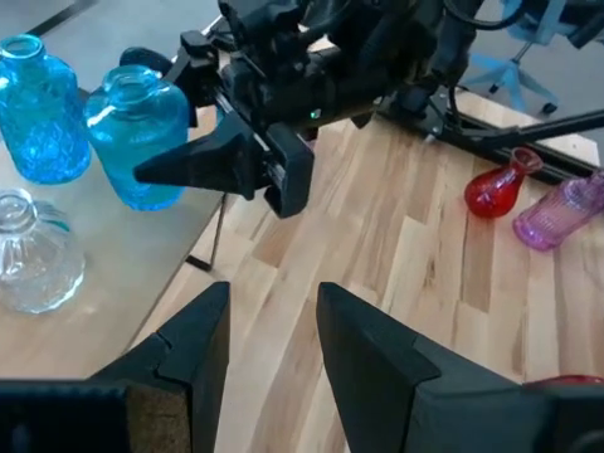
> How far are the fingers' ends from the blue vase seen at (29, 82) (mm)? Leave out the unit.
266
